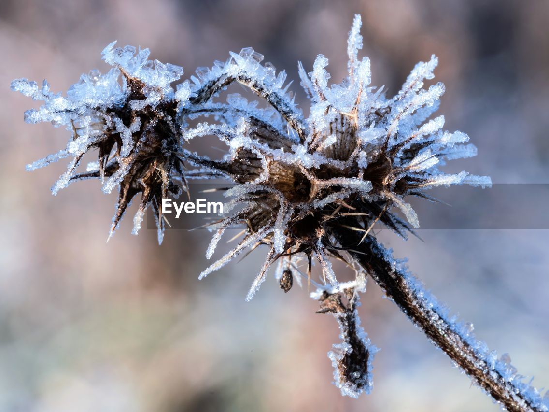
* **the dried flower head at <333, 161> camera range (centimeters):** 5.0
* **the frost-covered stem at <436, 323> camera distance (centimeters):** 5.4
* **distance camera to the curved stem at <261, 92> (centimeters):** 5.6
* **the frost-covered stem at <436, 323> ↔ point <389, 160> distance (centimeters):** 1.9
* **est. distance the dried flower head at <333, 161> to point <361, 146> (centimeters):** 0.3
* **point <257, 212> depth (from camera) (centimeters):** 5.2
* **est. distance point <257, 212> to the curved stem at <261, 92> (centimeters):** 1.4
